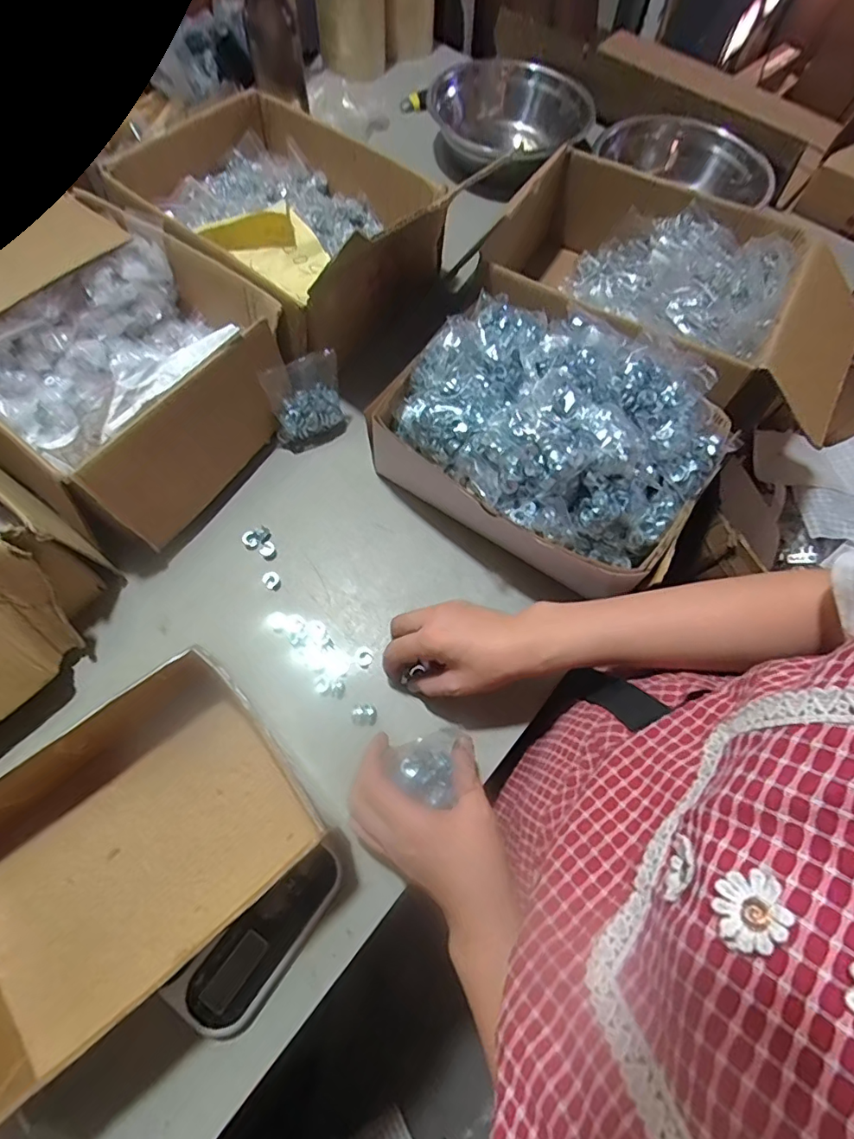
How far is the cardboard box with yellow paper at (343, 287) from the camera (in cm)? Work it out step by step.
Endpoints: (187, 116), (403, 314)
Physical size: about 36.6 cm
Size in the image = sqrt((403 - 187)^2 + (314 - 116)^2) = 293 px
Focal length: about 510 px
Distance = focal length * physical size / size in the image = 510 * 36.6 / 293 = 63.7 cm
